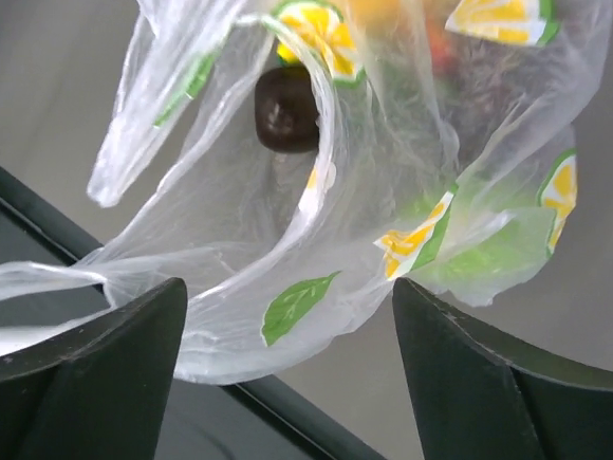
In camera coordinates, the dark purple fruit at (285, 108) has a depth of 28.7 cm.
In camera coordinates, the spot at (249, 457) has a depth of 36.6 cm.
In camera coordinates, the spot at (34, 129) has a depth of 40.3 cm.
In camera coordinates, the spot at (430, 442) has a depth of 11.1 cm.
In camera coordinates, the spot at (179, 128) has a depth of 36.5 cm.
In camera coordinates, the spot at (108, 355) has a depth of 8.6 cm.
